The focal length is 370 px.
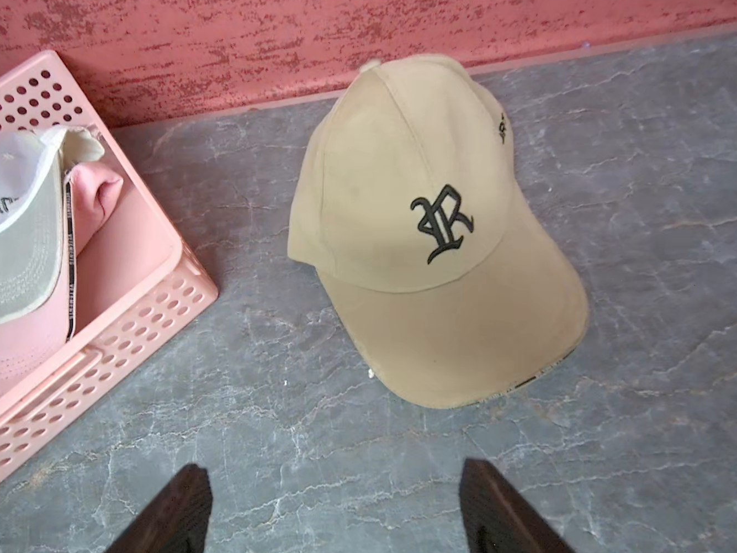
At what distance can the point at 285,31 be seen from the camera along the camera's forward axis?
0.375 meters

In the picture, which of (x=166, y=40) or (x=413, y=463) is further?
(x=166, y=40)

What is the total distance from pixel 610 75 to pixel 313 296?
1.120 feet

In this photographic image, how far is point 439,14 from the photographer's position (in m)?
0.377

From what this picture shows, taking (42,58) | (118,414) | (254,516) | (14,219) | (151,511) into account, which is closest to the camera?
(151,511)

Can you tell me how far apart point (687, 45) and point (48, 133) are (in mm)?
608

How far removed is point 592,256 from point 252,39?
0.371 m

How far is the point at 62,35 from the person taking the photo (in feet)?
1.155

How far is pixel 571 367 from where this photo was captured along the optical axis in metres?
0.273

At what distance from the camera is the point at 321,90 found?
0.435 m

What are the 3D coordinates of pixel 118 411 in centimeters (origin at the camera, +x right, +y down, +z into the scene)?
(-20.5, 10.3, 28.4)

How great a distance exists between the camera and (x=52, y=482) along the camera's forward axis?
26.5 centimetres

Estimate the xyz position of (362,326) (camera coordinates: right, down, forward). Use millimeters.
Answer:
(-7, 36, 285)

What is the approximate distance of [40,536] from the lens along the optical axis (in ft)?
0.821

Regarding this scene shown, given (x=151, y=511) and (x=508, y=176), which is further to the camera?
(x=508, y=176)

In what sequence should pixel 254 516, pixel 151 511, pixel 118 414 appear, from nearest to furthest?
1. pixel 151 511
2. pixel 254 516
3. pixel 118 414

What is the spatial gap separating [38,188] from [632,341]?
498 mm

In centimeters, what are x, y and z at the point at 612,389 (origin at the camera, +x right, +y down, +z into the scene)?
(15.9, 6.9, 26.6)

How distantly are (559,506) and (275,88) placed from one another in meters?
0.448

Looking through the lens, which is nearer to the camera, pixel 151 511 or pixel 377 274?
pixel 151 511

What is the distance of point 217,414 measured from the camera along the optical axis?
0.277m

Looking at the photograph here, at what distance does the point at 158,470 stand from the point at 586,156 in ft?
1.383

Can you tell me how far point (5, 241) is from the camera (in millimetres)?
303
